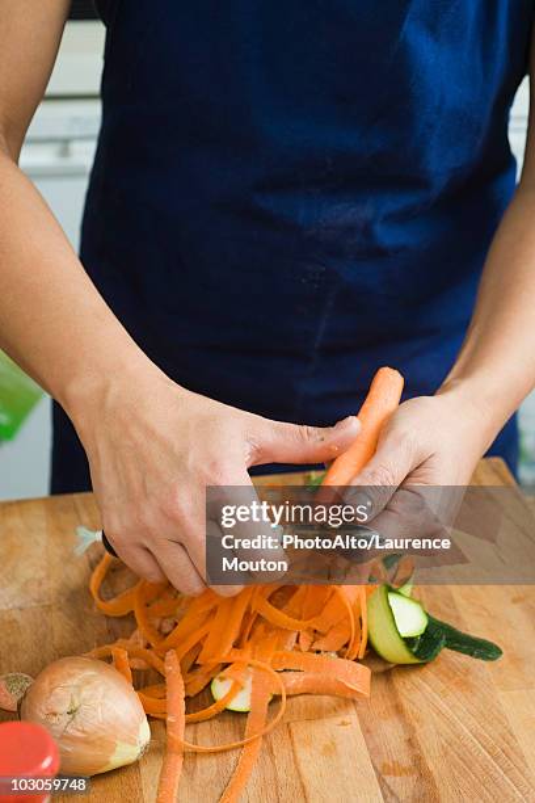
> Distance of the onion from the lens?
~1.12m
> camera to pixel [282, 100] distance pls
~1.30m
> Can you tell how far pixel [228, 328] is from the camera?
~1.40m
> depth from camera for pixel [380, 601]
~1.23m
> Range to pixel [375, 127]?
~1.31m
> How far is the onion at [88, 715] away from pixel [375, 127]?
~0.49m
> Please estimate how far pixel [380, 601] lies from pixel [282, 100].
~0.37m
